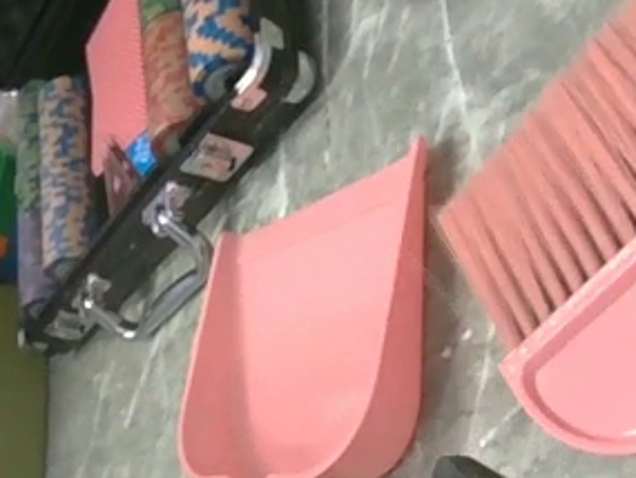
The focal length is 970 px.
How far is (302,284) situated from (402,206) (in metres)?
0.073

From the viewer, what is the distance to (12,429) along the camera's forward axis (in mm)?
629

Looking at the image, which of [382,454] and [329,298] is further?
[329,298]

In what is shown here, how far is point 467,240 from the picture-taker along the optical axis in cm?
32.7

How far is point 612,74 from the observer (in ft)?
0.975

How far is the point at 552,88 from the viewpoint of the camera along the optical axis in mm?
316

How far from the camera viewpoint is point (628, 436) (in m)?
0.268

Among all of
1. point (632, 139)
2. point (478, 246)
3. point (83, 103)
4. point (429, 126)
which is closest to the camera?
point (632, 139)

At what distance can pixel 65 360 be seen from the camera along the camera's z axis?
2.099 ft

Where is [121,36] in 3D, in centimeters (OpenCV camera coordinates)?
(-11.8, -11.9, 58.1)

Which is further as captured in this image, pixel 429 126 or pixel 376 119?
pixel 376 119

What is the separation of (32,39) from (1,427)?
0.874 ft

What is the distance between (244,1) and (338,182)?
96 mm

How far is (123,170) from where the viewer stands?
1.762 ft

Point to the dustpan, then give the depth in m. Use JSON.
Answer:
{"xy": [313, 347], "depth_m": 0.400}

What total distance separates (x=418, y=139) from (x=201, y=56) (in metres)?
0.123

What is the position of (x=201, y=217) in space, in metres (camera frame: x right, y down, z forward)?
(-0.061, -0.010, 0.496)

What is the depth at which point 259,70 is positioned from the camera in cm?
41.5
